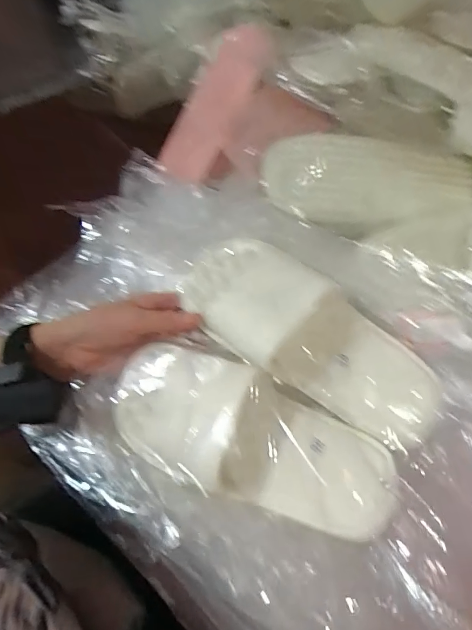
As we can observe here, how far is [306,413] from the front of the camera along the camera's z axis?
35.1 centimetres

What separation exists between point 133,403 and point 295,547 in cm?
17.4

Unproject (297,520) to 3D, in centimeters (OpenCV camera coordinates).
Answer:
(4.8, 16.0, 33.1)

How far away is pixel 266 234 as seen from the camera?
0.38 metres

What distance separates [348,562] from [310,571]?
0.03 m

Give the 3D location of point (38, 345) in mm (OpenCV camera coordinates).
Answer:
(-175, 27, 375)

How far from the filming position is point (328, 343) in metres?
0.36

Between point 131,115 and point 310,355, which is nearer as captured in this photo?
point 310,355

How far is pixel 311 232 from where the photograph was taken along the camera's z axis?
14.69 inches

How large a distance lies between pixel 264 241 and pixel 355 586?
0.907 ft

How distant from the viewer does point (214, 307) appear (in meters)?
0.35

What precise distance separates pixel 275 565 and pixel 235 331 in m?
0.18

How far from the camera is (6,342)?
37.3 centimetres

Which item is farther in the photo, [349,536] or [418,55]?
[418,55]

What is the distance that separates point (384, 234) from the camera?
1.311 ft

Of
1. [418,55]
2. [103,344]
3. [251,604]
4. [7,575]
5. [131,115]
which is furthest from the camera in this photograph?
[131,115]

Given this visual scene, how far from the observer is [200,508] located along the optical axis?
0.34 meters

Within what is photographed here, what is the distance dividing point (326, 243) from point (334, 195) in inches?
2.10

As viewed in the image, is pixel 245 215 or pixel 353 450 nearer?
pixel 353 450

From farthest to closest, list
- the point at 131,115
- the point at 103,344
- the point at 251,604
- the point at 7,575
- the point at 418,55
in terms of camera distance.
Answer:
the point at 131,115, the point at 418,55, the point at 103,344, the point at 251,604, the point at 7,575

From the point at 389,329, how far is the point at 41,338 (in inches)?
11.98

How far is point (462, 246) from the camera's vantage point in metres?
0.41

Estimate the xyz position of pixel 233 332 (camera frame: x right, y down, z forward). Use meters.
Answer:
(-0.002, 0.014, 0.349)
